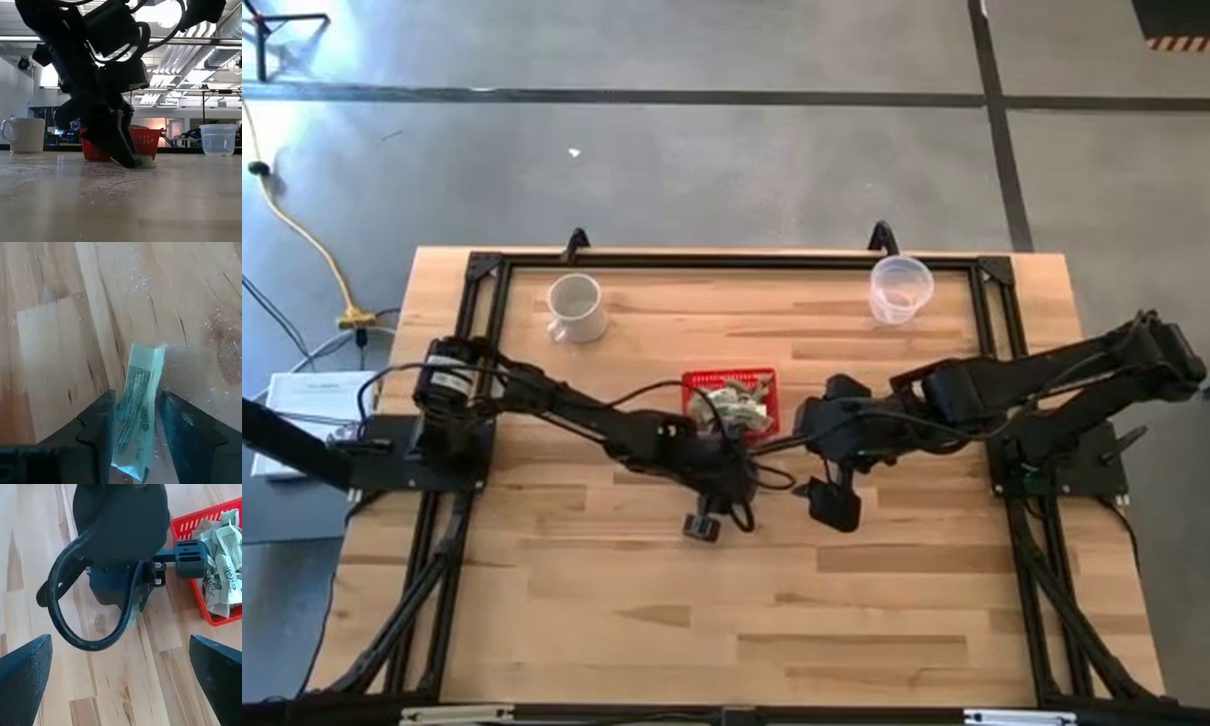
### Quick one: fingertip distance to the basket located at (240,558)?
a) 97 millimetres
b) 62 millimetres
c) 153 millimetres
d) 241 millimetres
d

